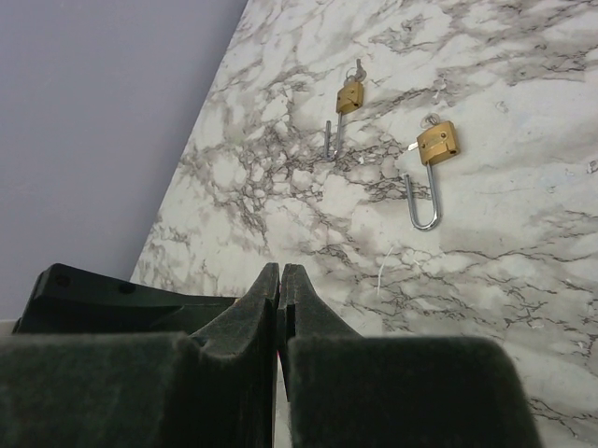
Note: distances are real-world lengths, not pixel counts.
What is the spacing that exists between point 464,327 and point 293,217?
0.703ft

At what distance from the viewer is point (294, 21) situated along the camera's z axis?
54.7 centimetres

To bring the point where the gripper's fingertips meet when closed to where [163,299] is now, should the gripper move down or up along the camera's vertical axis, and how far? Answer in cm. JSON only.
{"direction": "down", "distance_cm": 2.4}

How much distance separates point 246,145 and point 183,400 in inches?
20.69

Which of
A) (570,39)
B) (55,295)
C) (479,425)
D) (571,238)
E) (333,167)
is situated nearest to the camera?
(479,425)

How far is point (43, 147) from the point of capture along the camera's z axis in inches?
23.63

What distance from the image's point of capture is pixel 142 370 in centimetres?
3.2

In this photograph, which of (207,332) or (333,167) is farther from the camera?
(333,167)

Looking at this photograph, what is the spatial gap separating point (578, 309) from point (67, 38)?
0.737m

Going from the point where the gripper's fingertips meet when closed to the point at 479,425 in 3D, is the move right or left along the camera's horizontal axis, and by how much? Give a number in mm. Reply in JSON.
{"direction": "right", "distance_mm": 21}

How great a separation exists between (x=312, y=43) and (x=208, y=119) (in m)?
0.257

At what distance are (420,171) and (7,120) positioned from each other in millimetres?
624

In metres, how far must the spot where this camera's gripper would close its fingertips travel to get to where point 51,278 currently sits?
0.137

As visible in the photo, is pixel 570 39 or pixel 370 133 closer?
pixel 570 39

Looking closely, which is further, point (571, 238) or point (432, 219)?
point (432, 219)

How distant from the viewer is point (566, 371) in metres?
0.197

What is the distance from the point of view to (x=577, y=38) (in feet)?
0.807

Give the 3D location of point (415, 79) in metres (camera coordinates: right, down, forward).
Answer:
(0.106, -0.135, 0.339)

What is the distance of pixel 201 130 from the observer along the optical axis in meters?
0.677

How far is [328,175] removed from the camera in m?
0.385

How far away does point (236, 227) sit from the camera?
483mm

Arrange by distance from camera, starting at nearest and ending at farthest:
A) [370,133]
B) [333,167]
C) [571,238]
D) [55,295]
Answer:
[55,295] → [571,238] → [370,133] → [333,167]

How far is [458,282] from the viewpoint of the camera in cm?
25.4

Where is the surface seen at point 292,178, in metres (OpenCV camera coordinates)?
(-0.009, -0.055, 0.429)

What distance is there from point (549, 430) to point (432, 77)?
10.88 inches

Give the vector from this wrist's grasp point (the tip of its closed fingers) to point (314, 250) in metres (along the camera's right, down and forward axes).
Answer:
(0.020, 0.006, 0.217)

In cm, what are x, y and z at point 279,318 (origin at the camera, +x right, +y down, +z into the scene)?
(-0.5, 2.3, 9.1)
